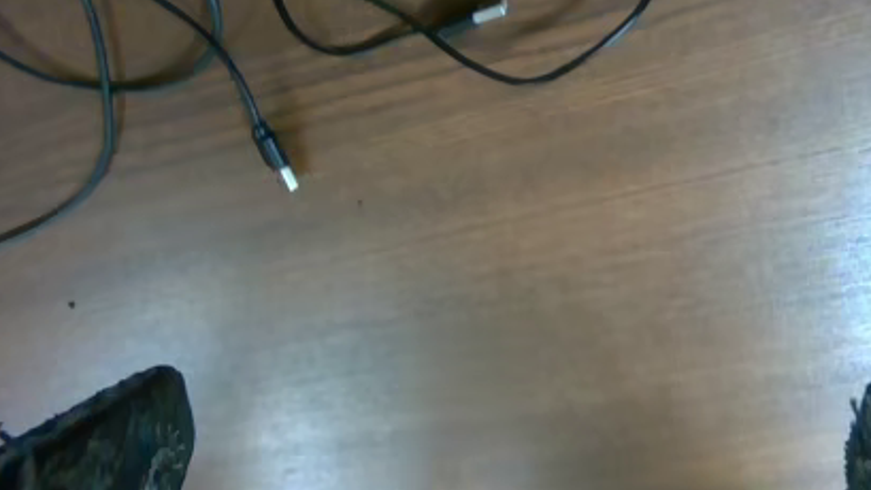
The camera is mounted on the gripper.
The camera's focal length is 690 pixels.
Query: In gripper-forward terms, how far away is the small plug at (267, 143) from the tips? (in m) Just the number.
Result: 0.225
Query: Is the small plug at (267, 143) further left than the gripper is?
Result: yep
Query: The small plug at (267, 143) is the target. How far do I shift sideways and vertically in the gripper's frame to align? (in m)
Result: left 0.124, down 0.059
